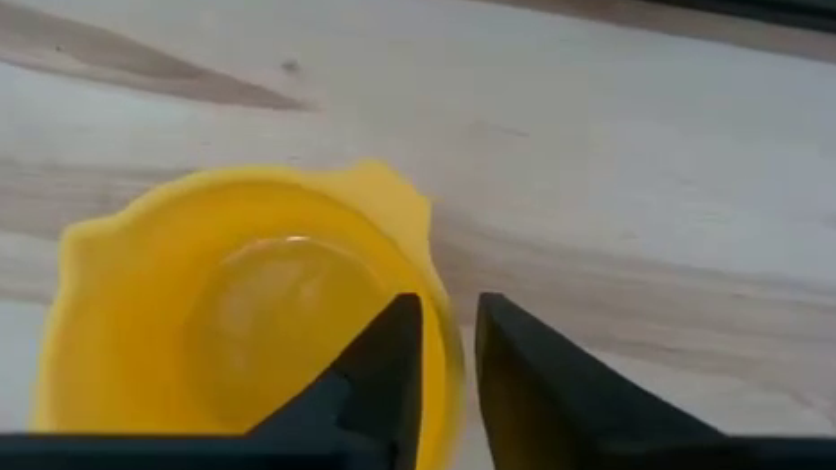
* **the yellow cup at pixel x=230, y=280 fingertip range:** 53mm
